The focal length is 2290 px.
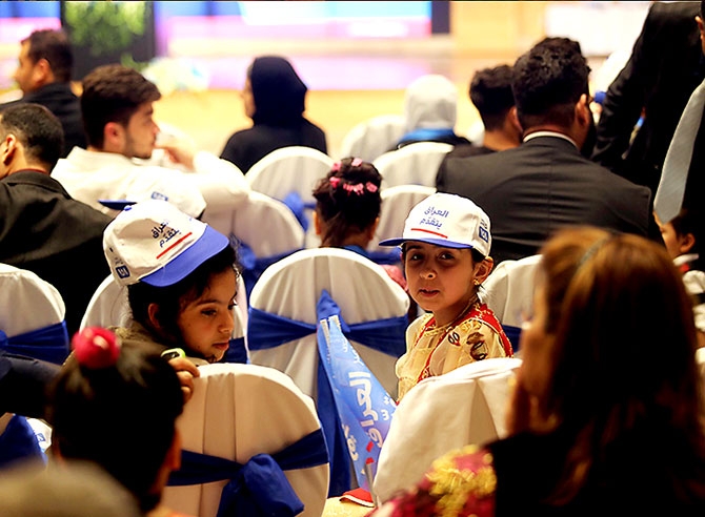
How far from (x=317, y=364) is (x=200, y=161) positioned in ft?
8.04

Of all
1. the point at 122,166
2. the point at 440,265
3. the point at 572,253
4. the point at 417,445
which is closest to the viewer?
the point at 572,253

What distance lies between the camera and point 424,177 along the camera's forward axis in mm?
10047

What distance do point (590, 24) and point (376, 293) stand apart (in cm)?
1277

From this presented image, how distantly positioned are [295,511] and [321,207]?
12.0 feet

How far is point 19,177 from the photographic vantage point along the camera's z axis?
6.59 metres

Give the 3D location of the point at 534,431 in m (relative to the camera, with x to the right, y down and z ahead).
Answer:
(0.21, 0.20, 2.70)

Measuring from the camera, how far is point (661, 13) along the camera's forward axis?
7090mm

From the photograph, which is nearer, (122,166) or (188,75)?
(122,166)

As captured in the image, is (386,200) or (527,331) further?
(386,200)

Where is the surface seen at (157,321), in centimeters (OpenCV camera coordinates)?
(-39, 12, 455)

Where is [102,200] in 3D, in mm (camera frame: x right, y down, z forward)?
(-803, -188, 7352)

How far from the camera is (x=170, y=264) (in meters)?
4.53

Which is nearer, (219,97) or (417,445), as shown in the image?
(417,445)

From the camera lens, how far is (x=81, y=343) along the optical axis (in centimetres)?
290

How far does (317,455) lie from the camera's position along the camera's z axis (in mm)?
3762

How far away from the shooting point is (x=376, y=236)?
8.30 m

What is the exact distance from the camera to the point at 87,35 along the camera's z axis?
18.0m

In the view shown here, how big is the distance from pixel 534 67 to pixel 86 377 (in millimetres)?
4272

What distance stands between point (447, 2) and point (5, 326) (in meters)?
14.7

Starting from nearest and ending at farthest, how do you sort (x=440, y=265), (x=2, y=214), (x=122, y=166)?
(x=440, y=265) → (x=2, y=214) → (x=122, y=166)

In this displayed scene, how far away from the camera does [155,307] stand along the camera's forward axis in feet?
14.9

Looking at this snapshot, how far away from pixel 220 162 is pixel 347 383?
347 centimetres
